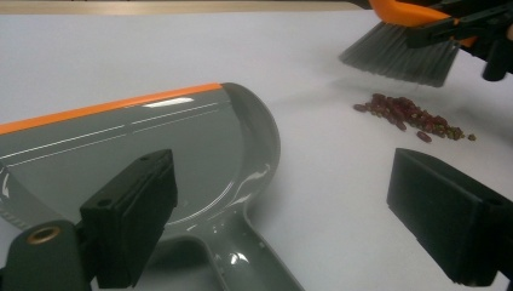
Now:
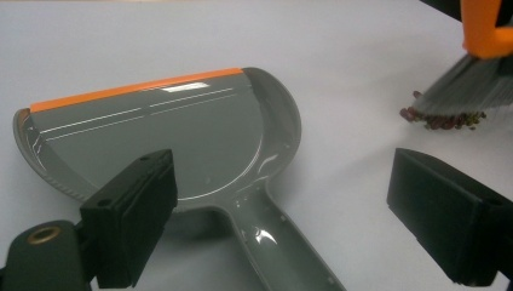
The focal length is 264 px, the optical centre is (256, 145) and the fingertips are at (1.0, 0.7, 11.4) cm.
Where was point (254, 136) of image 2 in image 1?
[234, 155]
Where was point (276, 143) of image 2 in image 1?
[255, 162]
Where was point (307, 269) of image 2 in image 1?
out of view
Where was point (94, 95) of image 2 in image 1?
[72, 113]
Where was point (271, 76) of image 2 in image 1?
[249, 92]
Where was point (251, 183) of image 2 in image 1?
[228, 207]
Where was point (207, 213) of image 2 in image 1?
[179, 244]
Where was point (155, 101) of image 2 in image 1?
[137, 118]
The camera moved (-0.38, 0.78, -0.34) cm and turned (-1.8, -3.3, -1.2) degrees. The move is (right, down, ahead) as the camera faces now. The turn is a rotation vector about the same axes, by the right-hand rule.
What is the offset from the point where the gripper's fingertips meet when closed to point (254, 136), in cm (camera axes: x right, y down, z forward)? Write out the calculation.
In image 1: (234, 155)
Lens distortion: small
Without the rotation = (234, 155) rotated by (1.8, 3.3, 1.2) degrees = (249, 146)
Disparity in y = 146 − 136 = 10 px
Pixels from centre = 146 − 145 = 1 px
Depth = (focal length × move down − pixels from centre × move ahead) ÷ disparity = (264 × 0.78 − 1 × (-0.34)) ÷ 10 = (205.92 − (-0.34)) ÷ 10 = 206.26 ÷ 10 = 20.6 cm
Right of the camera = (x − centre x) × depth ÷ focal length = (254 − 256) × 20.6 ÷ 264 = -0.2 cm
Down from the camera = (y − centre y) × depth ÷ focal length = (136 − 145) × 20.6 ÷ 264 = -0.7 cm
From the fingertips = (right, down, depth) − fingertips = (-0.2, -0.7, 20.6) − (1.0, 0.7, 11.4) = (-1.2, -1.4, 9.2) cm
Between the fingers? no
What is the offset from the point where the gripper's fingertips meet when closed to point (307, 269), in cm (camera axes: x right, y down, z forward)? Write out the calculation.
In image 1: out of view, so can't triangulate
Depth ≈ 12.0 cm
Right of the camera = (x − centre x) × depth ÷ focal length = (307 − 256) × 12.0 ÷ 264 = 2.3 cm
Down from the camera = (y − centre y) × depth ÷ focal length = (269 − 145) × 12.0 ÷ 264 = 5.6 cm
From the fingertips = (right, down, depth) − fingertips = (2.3, 5.6, 12.0) − (1.0, 0.7, 11.4) = (1.3, 4.9, 0.6) cm
Between the fingers? no
